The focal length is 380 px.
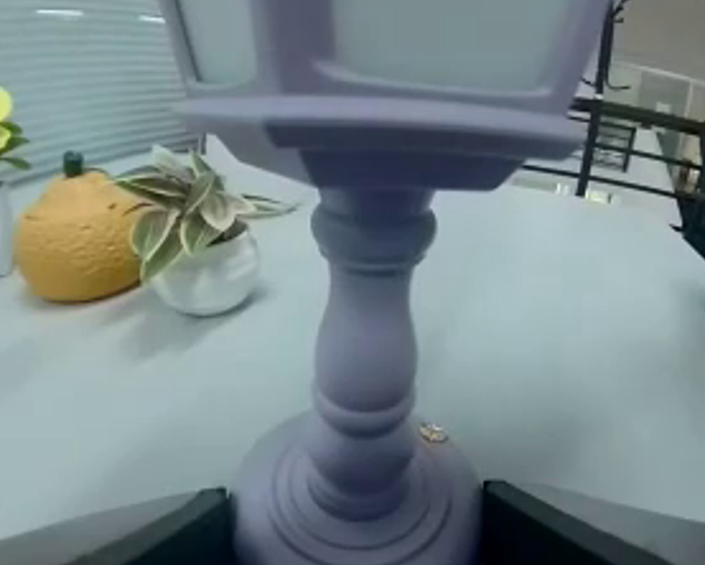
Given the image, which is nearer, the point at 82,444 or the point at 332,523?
the point at 332,523

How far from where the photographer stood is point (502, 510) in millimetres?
75

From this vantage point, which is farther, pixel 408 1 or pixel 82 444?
pixel 82 444

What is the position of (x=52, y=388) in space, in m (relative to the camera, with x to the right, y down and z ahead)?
(-0.140, 0.048, 0.149)

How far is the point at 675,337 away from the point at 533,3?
9.87 inches

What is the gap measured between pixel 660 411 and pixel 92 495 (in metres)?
0.232

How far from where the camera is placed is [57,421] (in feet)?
0.433

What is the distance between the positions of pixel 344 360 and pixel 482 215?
381 mm

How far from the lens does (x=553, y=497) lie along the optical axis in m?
0.070

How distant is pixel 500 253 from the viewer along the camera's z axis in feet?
0.995

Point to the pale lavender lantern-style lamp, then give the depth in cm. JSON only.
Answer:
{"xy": [367, 26], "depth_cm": 3.4}

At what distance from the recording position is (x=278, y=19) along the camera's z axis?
0.032 m

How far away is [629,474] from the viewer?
114 millimetres

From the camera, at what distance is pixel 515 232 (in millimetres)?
354

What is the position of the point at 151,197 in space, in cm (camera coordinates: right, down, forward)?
(-10.1, -4.3, 17.9)

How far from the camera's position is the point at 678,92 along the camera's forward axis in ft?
9.147

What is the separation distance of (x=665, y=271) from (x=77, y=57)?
1.017 m

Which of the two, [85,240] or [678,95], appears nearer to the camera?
[85,240]
